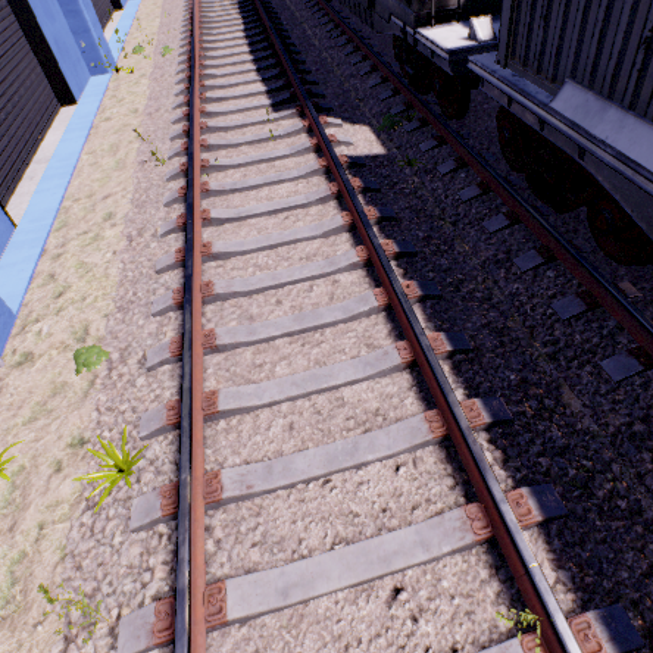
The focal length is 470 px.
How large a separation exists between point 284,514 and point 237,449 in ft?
2.27

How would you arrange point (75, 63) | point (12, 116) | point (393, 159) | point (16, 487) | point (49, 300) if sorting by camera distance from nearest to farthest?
point (16, 487), point (49, 300), point (393, 159), point (12, 116), point (75, 63)

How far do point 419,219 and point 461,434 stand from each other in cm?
325

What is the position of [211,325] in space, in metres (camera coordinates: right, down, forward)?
(-1.20, -0.03, 5.07)

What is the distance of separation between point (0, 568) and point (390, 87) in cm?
916

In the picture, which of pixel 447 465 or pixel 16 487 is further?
pixel 16 487

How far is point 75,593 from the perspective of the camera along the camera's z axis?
3.59 meters

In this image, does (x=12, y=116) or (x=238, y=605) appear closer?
(x=238, y=605)

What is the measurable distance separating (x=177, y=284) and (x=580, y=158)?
4.54m

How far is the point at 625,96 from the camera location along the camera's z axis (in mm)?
3615

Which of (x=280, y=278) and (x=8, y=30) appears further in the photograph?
(x=8, y=30)

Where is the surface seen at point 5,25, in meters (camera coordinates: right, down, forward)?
(-5.96, -5.63, 8.66)

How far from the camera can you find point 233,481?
3.75 metres

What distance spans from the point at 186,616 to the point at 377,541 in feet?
4.08

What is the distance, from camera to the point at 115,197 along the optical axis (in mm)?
7444

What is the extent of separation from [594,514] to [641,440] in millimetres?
787

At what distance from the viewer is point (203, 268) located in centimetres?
576

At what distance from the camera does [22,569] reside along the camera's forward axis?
3781 millimetres

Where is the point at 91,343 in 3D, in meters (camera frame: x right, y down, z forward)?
(-2.50, 0.15, 5.29)

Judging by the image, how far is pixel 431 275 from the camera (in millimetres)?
5164

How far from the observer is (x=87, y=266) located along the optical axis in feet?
20.6

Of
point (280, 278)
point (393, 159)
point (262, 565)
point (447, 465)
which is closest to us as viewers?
point (262, 565)

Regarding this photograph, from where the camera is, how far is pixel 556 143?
457 centimetres
